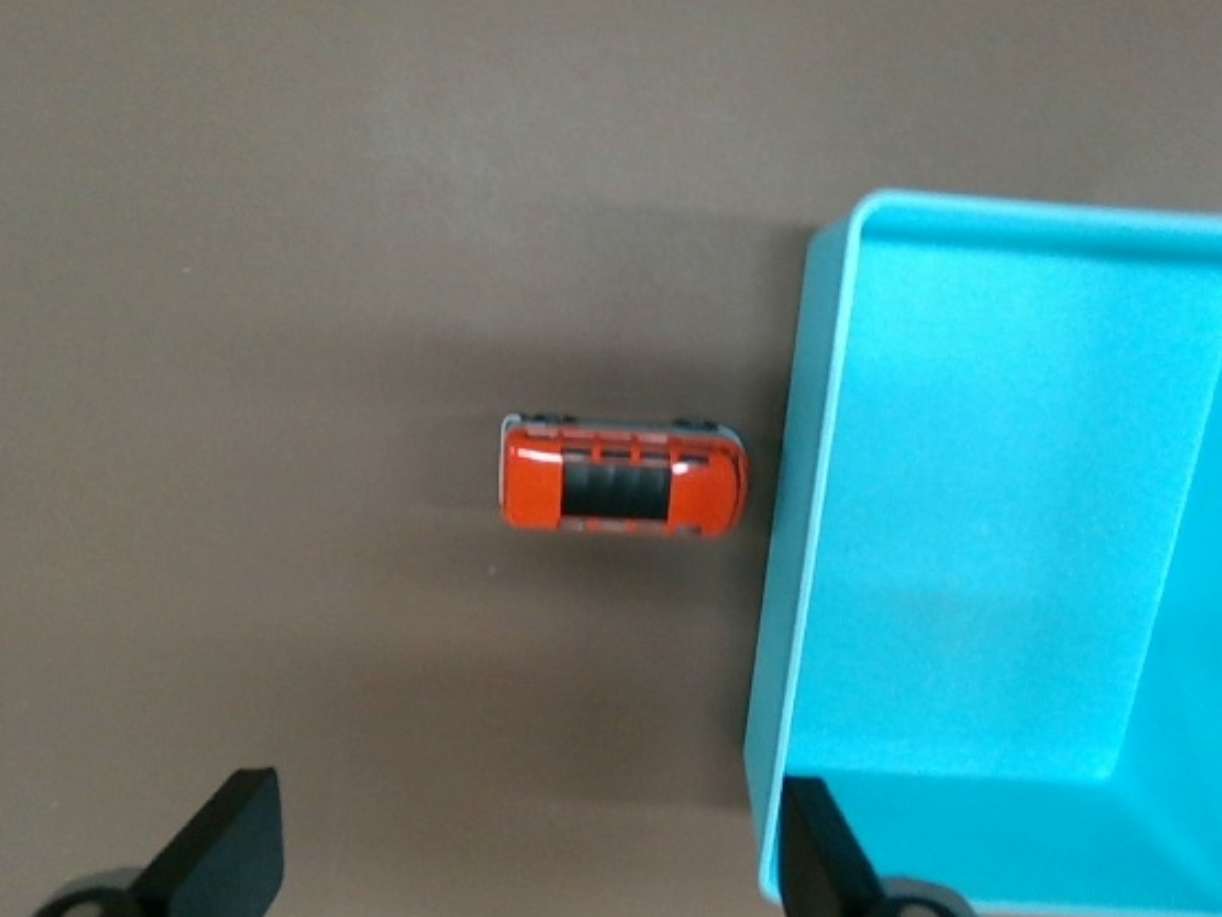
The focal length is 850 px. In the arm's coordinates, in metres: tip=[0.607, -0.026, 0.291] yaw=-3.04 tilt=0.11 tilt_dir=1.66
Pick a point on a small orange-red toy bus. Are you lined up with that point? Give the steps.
Small orange-red toy bus: at (576, 473)
Spot straight below the gripper: (566, 501)
Error right in the picture ≈ 0.005 m
Error up in the picture ≈ 0.013 m
Picture right, in the arm's axes = (cos(yaw), sin(yaw)) = (cos(-3.04), sin(-3.04)) = (-0.995, -0.101)
Picture up, in the arm's axes = (-sin(yaw), cos(yaw)) = (0.101, -0.995)
Move = error right × picture right + error up × picture up = 0.005 × (-0.995, -0.101) + 0.013 × (0.101, -0.995) = (-0.004, -0.013) m
New position = tip + move = (0.607, -0.026) + (-0.004, -0.013) = (0.603, -0.039) m
Distance to move = √((-0.004)² + (-0.013)²) = 0.014 m
Lined up (within 0.02 m)? 0.014 < 0.02, so yes
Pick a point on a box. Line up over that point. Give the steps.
Box: at (1025, 654)
Spot straight below the gripper: (566, 501)
Error right in the picture ≈ 0.255 m
Error up in the picture ≈ -0.106 m
Picture right, in the arm's axes = (cos(yaw), sin(yaw)) = (cos(-3.04), sin(-3.04)) = (-0.995, -0.101)
Picture up, in the arm's axes = (-sin(yaw), cos(yaw)) = (0.101, -0.995)
Move = error right × picture right + error up × picture up = 0.255 × (-0.995, -0.101) + (-0.106) × (0.101, -0.995) = (-0.264, 0.080) m
New position = tip + move = (0.607, -0.026) + (-0.264, 0.080) = (0.343, 0.054) m
Distance to move = √((-0.264)² + 0.080²) = 0.276 m
Lined up before moving (within 0.02 m)? 0.276 ≥ 0.02, so no
